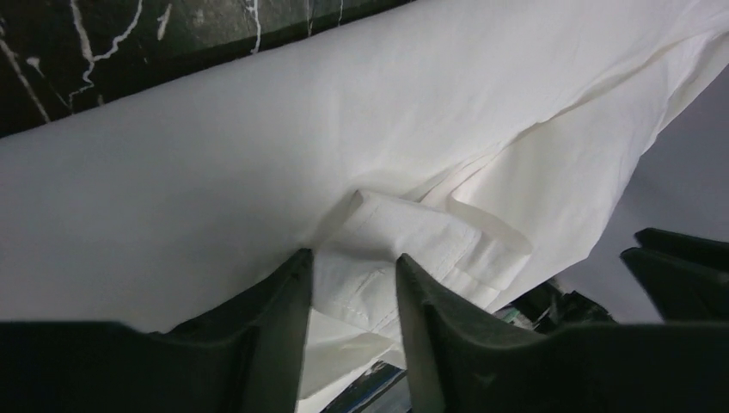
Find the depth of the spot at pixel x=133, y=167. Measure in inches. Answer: 3.6
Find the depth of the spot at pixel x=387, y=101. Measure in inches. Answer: 4.7
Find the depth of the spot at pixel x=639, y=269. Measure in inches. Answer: 9.9
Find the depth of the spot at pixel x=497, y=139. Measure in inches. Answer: 7.1
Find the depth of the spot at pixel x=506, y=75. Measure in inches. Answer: 5.9
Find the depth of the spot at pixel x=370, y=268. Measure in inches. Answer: 5.9
